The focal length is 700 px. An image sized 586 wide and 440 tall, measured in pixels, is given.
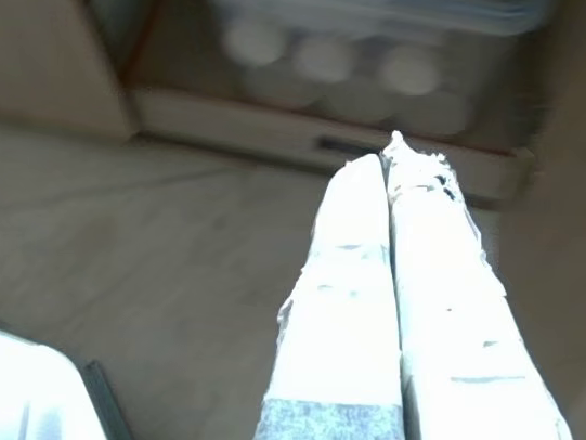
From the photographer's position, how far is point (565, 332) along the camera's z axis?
1.643 ft

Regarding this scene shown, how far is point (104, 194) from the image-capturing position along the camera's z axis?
2.699ft

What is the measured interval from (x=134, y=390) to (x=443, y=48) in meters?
0.461

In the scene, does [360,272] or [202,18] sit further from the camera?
[202,18]

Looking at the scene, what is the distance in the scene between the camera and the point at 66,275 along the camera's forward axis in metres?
0.785

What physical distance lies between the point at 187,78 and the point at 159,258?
0.662ft

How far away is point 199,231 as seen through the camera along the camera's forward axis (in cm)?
80.4

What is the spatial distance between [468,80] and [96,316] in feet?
1.508

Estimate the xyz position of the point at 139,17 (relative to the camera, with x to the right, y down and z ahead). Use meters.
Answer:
(-0.175, -0.229, 0.799)

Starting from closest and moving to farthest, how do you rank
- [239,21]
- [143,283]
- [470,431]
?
[470,431], [239,21], [143,283]

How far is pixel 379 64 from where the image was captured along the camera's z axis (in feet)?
2.138

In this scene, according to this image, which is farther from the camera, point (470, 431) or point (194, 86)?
point (194, 86)

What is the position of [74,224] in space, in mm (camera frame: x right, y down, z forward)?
(-249, 6, 809)

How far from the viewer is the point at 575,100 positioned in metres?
0.527

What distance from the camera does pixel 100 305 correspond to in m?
0.773

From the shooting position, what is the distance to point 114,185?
82.6 cm

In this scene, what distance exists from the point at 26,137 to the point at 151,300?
26.1 cm

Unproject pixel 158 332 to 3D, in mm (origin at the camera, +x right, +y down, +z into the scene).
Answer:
(-144, 120, 760)

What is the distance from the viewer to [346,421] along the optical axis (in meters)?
0.078

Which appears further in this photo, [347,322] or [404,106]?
[404,106]

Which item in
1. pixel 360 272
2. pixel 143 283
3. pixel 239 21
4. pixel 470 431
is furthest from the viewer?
pixel 143 283

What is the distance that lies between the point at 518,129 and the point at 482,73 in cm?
8.9

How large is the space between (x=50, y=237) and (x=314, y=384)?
0.771 metres
